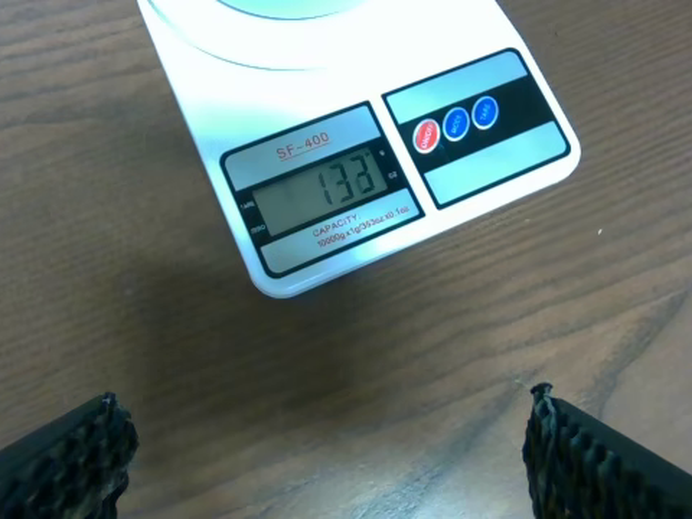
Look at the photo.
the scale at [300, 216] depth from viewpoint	7.3 in.
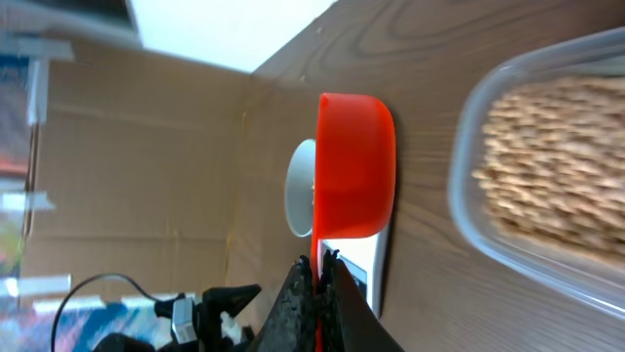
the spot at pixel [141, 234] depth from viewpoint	41.3 in.
